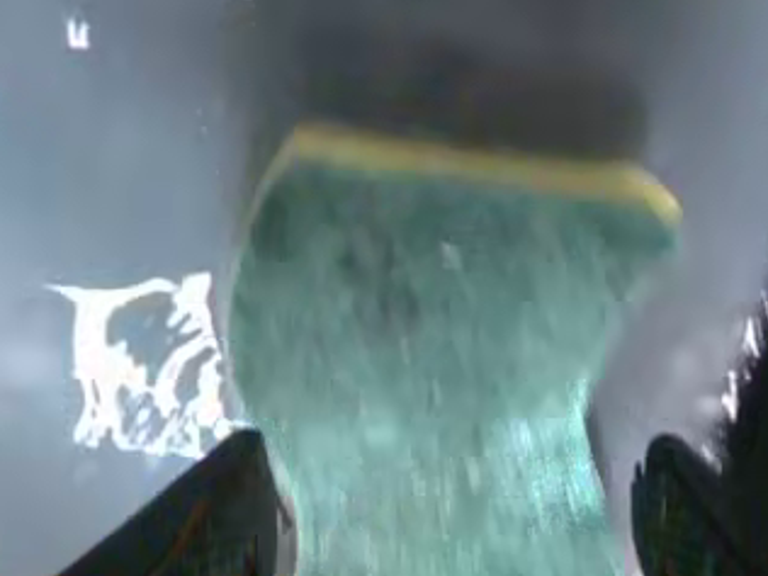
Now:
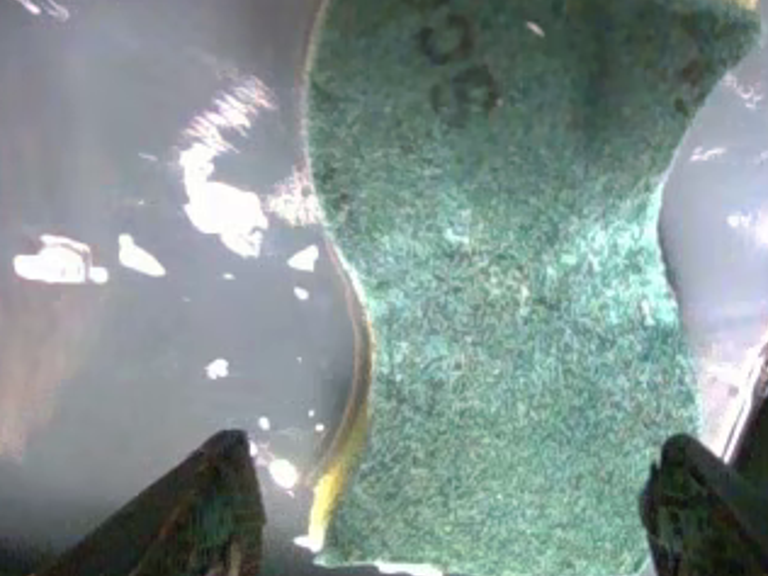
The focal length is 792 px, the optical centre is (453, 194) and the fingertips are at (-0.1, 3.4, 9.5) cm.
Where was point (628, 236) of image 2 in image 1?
[553, 429]
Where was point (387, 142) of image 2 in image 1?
[308, 351]
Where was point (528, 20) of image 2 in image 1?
[449, 240]
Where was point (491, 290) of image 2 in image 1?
[414, 492]
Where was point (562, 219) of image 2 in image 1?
[485, 420]
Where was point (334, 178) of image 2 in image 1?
[256, 381]
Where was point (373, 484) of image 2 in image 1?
out of view
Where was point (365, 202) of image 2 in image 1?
[288, 409]
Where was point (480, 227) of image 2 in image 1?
[401, 433]
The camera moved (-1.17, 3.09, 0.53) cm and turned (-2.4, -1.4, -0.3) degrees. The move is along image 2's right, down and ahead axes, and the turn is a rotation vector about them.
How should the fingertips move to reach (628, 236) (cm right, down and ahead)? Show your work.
Same point in image 1: (553, 429)
Lens distortion: small
Without the rotation = (553, 429) rotated by (2.4, 1.4, 0.3) degrees = (570, 395)
Shift in y = 395 - 236 = 159 px
Pixels from centre = 395 - 194 = 201 px
Depth = (focal length · move down - pixels from centre · move ahead) / shift = (792 · 3.09 - 201 · 0.53) / 159 = (2447.28 - 106.53) / 159 = 2340.75 / 159 = 14.7 cm
Right of the camera = (x - centre x) · depth / focal length = (628 - 453) · 14.7 / 792 = 3.2 cm
Down from the camera = (y - centre y) · depth / focal length = (236 - 194) · 14.7 / 792 = 0.8 cm
From the fingertips = (right, down, depth) - fingertips = (3.2, 0.8, 14.7) - (-0.1, 3.4, 9.5) = (3.3, -2.6, 5.2) cm
Is that point where the fingertips would close? no
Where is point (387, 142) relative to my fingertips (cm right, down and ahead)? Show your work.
Same point in image 1: (308, 351)
Lens distortion: small
Without the rotation = (308, 351) rotated by (2.4, 1.4, 0.3) degrees = (328, 316)
Shift in y = 316 - 142 = 174 px
Pixels from centre = 316 - 194 = 122 px
Depth = (focal length · move down - pixels from centre · move ahead) / shift = (792 · 3.09 - 122 · 0.53) / 174 = (2447.28 - 64.66) / 174 = 2382.62 / 174 = 13.7 cm
Right of the camera = (x - centre x) · depth / focal length = (387 - 453) · 13.7 / 792 = -1.1 cm
Down from the camera = (y - centre y) · depth / focal length = (142 - 194) · 13.7 / 792 = -0.9 cm
From the fingertips = (right, down, depth) - fingertips = (-1.1, -0.9, 13.7) - (-0.1, 3.4, 9.5) = (-1.0, -4.3, 4.2) cm
Is that point where the fingertips would close? no
